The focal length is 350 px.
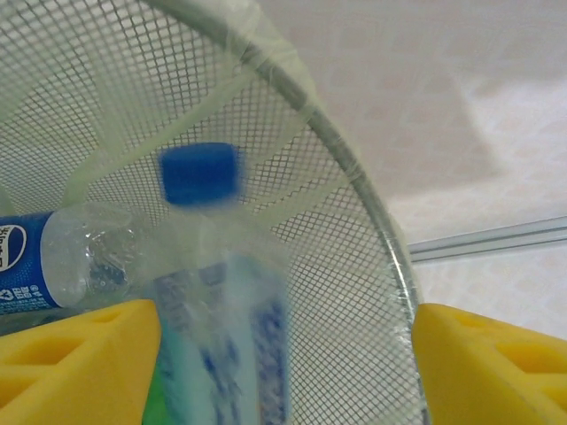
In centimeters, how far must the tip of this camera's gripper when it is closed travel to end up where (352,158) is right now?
8.4

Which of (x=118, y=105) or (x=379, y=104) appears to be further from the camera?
(x=379, y=104)

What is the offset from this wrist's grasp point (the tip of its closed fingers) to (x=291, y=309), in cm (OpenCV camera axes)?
(0.5, 2.7, 10.5)

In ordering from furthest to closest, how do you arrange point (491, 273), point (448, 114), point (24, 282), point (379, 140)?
point (491, 273), point (379, 140), point (448, 114), point (24, 282)

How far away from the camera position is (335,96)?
0.378 m

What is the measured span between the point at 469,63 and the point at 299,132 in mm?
259

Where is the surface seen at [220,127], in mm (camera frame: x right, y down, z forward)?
(-26, -35, 145)

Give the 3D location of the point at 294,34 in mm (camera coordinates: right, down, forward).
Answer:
(11, -163, 317)

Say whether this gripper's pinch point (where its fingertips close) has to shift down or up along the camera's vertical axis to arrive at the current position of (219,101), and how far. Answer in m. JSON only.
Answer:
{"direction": "up", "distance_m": 0.072}

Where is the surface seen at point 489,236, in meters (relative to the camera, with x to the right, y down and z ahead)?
(0.368, 0.046, 0.612)

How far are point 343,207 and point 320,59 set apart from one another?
229 millimetres

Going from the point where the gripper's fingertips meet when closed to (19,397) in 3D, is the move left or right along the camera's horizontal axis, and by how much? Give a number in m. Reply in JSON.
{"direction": "left", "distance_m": 0.042}

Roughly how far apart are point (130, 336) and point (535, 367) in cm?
8.7

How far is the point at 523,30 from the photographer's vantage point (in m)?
0.282

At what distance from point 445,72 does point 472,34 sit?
42 mm

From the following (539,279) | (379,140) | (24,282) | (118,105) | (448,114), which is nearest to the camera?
(118,105)

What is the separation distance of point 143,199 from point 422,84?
293mm

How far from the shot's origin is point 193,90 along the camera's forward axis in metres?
0.128

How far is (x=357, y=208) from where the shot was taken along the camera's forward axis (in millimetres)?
161

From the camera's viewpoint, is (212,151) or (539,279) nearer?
(212,151)

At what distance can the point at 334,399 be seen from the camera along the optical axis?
177 mm

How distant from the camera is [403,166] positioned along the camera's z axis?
0.476 metres

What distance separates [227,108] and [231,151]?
0.023 metres

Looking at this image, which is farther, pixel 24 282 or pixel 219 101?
pixel 24 282

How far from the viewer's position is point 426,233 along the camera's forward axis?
0.660 meters

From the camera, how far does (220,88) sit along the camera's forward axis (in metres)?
0.129

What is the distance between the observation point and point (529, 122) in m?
0.370
